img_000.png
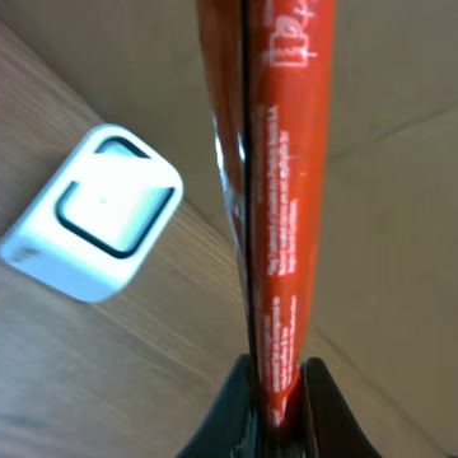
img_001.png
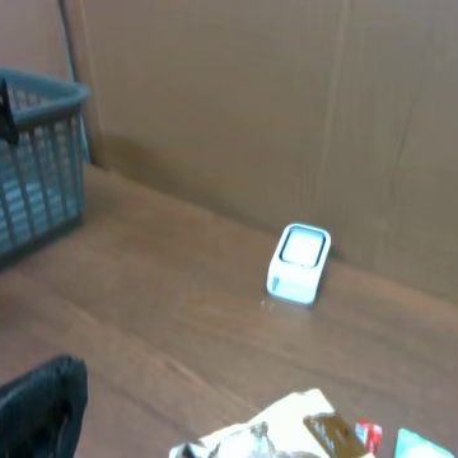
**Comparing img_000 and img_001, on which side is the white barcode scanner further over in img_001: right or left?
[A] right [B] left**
A

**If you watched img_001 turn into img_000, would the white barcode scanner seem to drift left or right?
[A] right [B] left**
B

